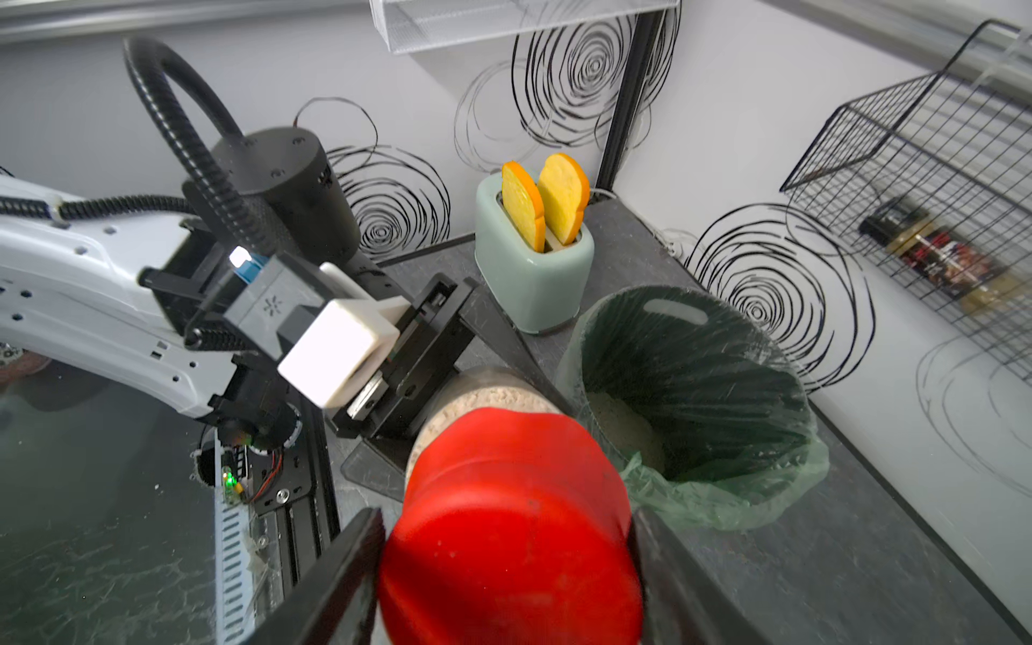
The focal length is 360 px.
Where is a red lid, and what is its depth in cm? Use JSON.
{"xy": [507, 563], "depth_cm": 7.5}
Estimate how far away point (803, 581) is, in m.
0.444
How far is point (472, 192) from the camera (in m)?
0.756
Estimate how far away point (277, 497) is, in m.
0.462
